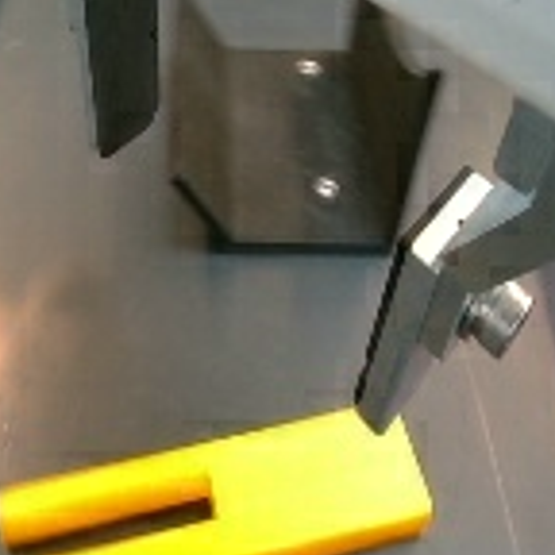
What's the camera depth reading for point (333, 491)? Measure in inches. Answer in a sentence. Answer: I'd say 8.4 inches.
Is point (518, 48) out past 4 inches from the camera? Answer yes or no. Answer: No.
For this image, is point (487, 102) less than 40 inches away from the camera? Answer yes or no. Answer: Yes.
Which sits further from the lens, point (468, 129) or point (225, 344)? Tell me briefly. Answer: Point (468, 129), I'd say.
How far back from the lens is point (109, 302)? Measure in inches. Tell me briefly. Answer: Close to 10.4 inches.
